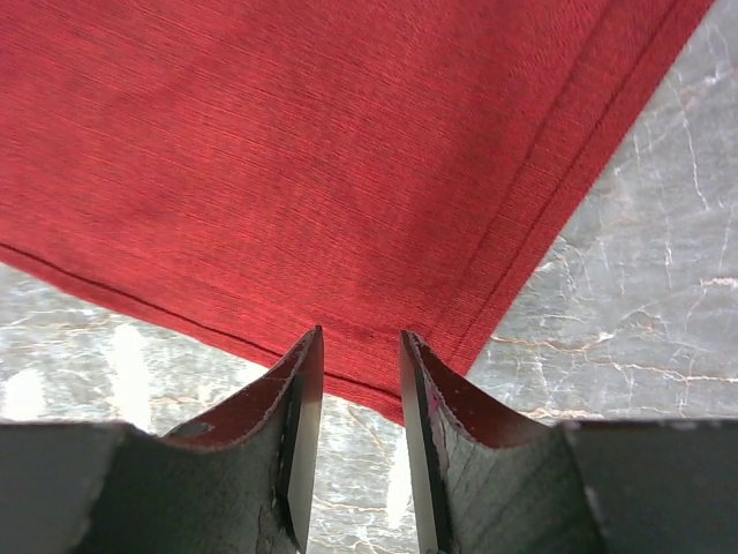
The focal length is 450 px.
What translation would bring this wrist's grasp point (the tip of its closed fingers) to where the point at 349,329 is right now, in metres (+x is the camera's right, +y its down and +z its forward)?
(-0.005, 0.000, 0.037)

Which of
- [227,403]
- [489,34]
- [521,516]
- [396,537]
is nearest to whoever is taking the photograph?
[521,516]

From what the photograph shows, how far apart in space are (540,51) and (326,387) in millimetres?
150

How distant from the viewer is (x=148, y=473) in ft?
0.123

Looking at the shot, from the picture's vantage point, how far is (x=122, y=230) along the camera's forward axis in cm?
18.2

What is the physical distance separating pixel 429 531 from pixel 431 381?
0.029 meters

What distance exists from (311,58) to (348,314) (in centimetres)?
9.4

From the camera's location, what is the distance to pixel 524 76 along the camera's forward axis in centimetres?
13.5

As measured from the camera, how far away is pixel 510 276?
16.4 centimetres

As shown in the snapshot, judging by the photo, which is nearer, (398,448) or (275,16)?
(275,16)

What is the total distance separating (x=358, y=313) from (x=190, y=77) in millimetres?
104

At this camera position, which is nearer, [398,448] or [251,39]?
[251,39]

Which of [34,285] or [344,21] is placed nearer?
[344,21]

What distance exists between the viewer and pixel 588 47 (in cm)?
13.0

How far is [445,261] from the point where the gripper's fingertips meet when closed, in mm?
44

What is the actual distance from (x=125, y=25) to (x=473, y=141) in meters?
0.121

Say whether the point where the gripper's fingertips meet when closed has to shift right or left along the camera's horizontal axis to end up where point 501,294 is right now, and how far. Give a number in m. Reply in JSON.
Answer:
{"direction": "right", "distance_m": 0.052}

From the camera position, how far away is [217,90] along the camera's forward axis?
152mm

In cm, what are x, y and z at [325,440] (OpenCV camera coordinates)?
(-2.0, 7.8, 21.7)

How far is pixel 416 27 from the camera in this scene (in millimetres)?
135

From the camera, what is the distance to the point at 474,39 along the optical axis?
133 mm

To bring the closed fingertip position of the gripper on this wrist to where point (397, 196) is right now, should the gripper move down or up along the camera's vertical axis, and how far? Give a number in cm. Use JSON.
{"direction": "up", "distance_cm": 4.9}

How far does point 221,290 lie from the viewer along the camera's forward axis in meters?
0.188

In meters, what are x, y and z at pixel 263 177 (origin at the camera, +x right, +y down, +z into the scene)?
(-0.037, -0.037, 0.163)

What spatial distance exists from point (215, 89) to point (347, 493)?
196 mm

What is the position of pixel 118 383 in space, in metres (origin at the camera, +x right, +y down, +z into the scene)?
(-0.123, 0.052, 0.222)

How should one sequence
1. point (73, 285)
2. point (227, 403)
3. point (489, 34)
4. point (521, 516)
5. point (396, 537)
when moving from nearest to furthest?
1. point (521, 516)
2. point (227, 403)
3. point (489, 34)
4. point (73, 285)
5. point (396, 537)
